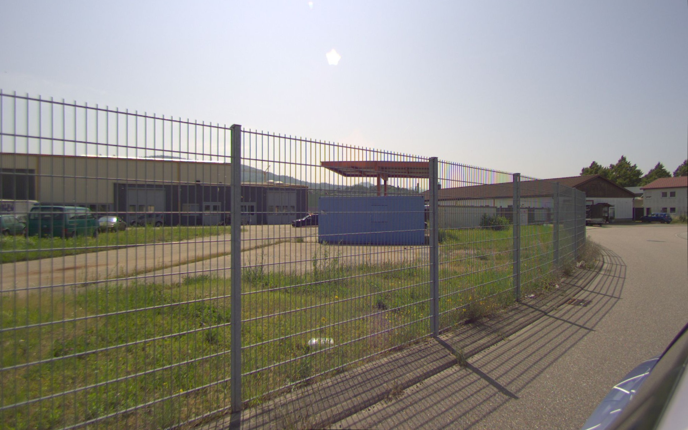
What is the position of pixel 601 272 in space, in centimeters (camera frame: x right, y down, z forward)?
(648, 145, 878)

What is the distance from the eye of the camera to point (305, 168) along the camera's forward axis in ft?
9.85

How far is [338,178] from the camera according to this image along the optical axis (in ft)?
10.6

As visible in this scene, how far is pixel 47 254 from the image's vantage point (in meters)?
13.8

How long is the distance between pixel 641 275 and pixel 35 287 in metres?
14.3

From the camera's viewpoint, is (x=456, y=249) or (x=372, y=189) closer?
(x=372, y=189)

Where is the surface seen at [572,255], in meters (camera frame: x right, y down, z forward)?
(5.59, 1.02, 8.55)

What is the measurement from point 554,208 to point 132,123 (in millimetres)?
7703

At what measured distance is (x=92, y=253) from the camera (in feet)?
49.0

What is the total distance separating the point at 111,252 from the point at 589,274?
56.1 ft

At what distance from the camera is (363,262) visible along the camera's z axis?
1052cm

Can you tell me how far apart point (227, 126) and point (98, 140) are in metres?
0.82

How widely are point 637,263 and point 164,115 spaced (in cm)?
1280

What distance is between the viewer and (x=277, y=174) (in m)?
2.86

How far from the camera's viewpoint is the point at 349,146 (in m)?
3.50

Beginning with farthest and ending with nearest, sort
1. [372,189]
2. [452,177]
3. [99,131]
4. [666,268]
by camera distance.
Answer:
[666,268] → [452,177] → [372,189] → [99,131]

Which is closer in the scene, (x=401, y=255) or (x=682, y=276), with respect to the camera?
(x=682, y=276)

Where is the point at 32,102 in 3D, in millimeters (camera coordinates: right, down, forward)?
(-1620, -549, 1878)

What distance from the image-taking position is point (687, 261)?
35.8ft

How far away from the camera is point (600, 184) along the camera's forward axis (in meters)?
51.8

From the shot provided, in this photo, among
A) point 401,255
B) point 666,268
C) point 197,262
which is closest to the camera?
point 666,268

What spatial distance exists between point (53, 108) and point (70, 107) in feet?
0.43

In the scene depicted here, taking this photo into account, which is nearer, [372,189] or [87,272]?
[372,189]
